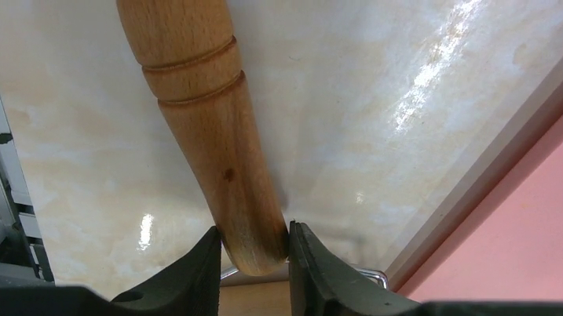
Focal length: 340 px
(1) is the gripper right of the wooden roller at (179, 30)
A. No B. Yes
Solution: B
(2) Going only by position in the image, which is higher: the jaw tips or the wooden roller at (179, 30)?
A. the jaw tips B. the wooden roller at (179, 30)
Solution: B
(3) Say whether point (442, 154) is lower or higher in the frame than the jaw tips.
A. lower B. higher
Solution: B
